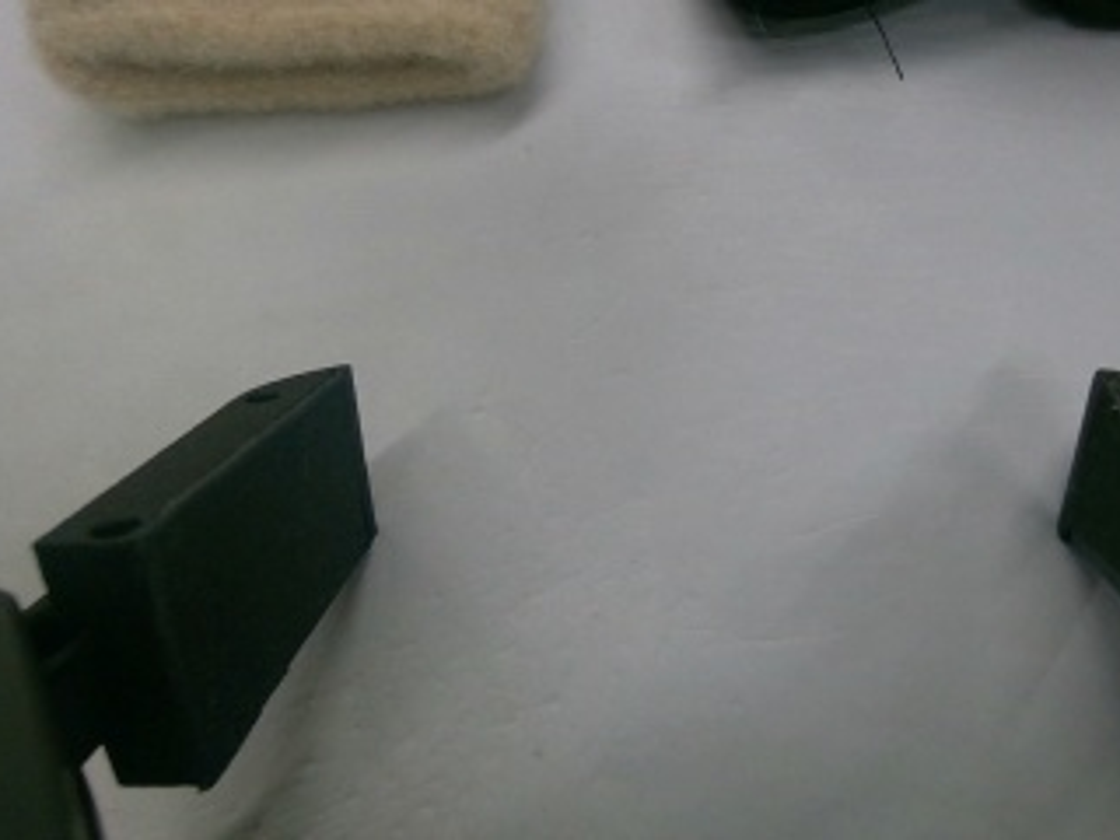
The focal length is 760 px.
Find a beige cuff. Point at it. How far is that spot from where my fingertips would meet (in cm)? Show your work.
Where the fingertips would meet: at (736, 433), depth: about 11.2 cm
Beige cuff: at (281, 54), depth: about 11.2 cm
Forward = object depth - fingertip depth = 11.2 - 11.2 = 0.0 cm
Right of the fingertips: about -6.7 cm
Down from the fingertips: about -5.6 cm
Total distance = sqrt(forward^2 + right^2 + down^2) = sqrt(0.0^2 + (-6.7)^2 + (-5.6)^2) = 8.7 cm
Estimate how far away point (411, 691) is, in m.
0.089
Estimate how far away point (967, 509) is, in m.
0.100
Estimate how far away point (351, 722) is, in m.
0.087
